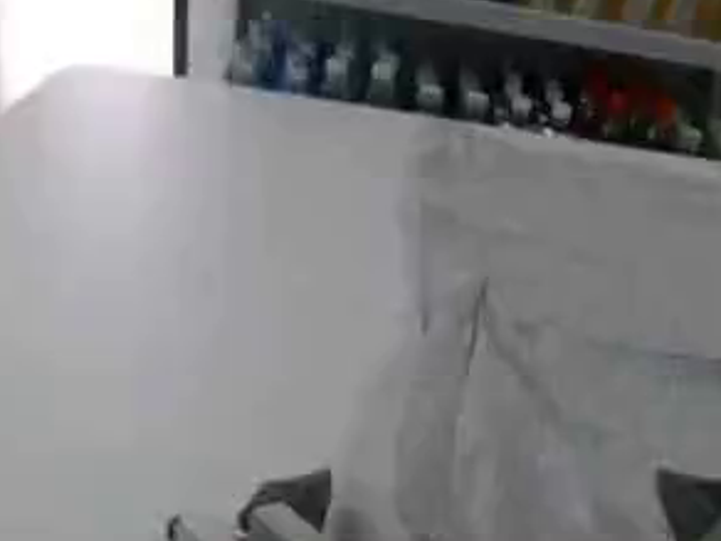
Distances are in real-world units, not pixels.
How far off is the spot at (680, 124) from the spot at (616, 127)?
=> 5.2 inches
Is it the spot at (717, 371) or the spot at (680, 124) that's closer to the camera?
=> the spot at (717, 371)
Give the depth of the shirt at pixel (697, 356) relative to the camera.
=> 12.7 inches
Report the depth value at the spot at (272, 359).
=> 11.5 inches
What's the as-the-crow-flies distance from the spot at (272, 359) to the shirt at pixel (697, 356)?
=> 6.8 inches
I want to know how far the spot at (556, 448) is from the camera.
=> 10.3 inches
quick q: the spot at (616, 127) farther from cam than the spot at (1, 45)? Yes or no?
=> no
How far from the camera would you say the spot at (238, 58) is?
=> 52.3 inches
